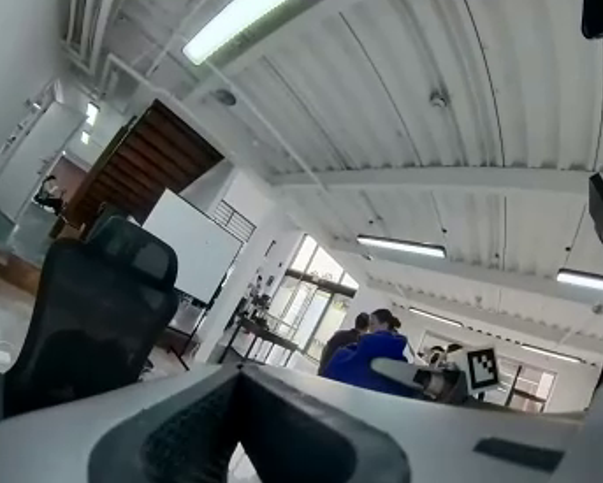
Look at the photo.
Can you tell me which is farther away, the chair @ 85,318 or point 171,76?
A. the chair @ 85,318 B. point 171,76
B
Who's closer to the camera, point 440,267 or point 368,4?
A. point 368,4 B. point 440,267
A
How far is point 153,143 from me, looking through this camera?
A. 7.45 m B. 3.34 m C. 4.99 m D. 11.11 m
B
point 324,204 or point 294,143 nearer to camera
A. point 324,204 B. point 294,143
B
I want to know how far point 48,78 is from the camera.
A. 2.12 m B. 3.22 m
A
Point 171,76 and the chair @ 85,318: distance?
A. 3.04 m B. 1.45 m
A
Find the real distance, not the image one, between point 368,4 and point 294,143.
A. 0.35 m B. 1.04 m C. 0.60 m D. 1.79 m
D
